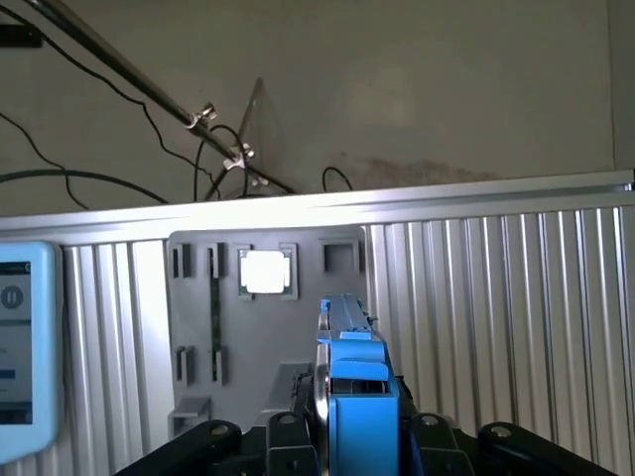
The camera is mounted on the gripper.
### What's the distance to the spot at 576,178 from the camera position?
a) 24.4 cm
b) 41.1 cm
b)

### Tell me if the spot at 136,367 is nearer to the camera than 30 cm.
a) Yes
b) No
b)

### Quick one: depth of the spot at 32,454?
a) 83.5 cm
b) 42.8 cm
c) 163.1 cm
b)

